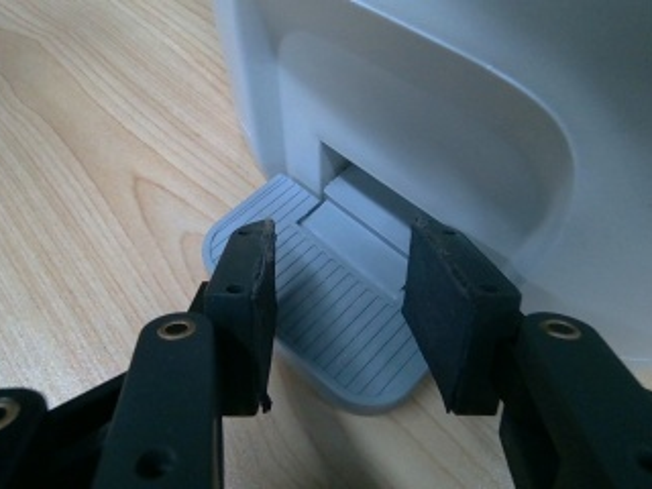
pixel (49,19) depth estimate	20 cm.
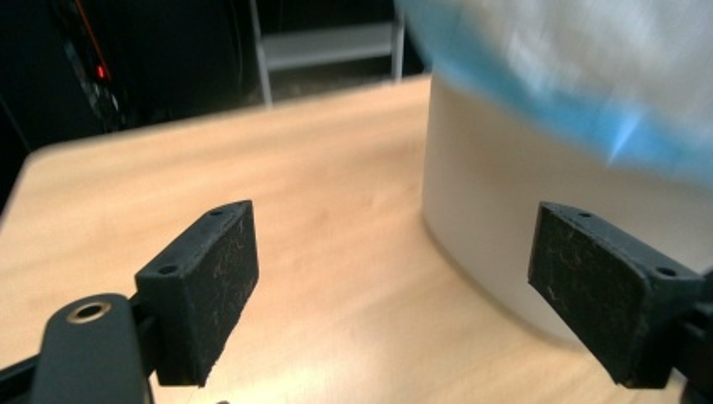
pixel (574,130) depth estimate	11 cm.
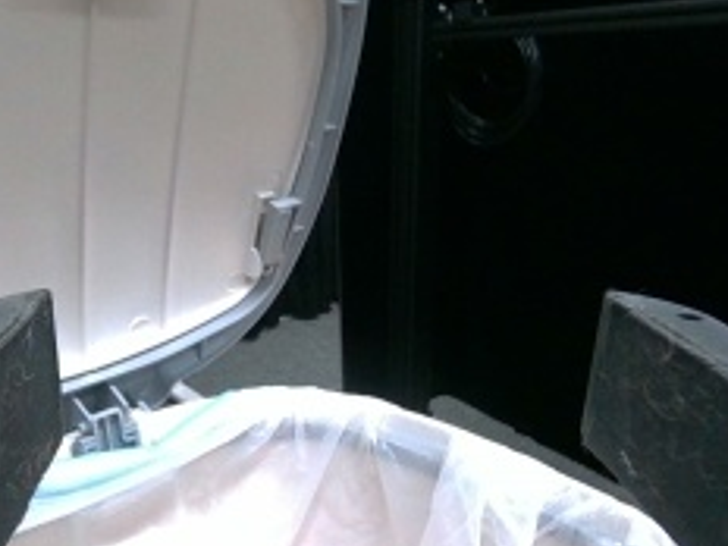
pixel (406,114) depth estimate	149 cm.
